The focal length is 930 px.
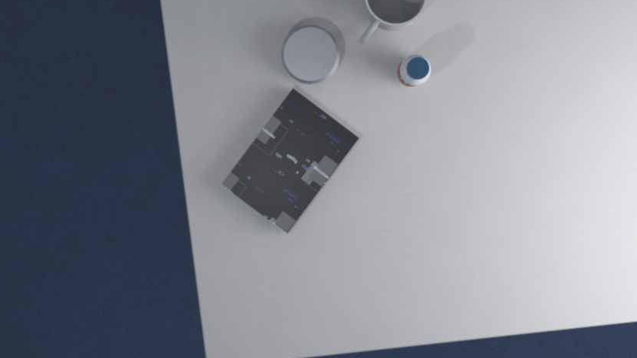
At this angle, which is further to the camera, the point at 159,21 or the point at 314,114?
the point at 159,21

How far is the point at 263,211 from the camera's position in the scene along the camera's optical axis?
4.508 ft

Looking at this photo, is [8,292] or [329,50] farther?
[8,292]

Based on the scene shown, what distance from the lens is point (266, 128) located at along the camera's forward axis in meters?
1.366

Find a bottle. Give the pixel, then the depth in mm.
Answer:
[413, 71], 1249 mm

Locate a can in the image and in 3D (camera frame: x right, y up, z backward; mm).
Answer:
(310, 54), at (-12, 180, -1344)

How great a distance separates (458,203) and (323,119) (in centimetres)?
23.9

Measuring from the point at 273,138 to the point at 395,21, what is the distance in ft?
0.820

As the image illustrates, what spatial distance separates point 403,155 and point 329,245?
17.5cm

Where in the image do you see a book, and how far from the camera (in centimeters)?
(290, 161), 136.8 centimeters

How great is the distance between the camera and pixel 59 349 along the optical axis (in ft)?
7.033

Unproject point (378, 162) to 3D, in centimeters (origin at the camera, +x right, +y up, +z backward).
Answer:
(9.0, 2.4, -138.8)

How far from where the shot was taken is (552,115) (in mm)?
1379

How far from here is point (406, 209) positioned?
1.392 metres

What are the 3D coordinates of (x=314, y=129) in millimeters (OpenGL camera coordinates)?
(-6, 72, -1365)

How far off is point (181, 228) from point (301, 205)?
2.637 ft

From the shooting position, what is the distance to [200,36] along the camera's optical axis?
138.0 centimetres

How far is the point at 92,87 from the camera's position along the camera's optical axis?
2101mm

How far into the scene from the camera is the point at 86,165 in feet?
6.935
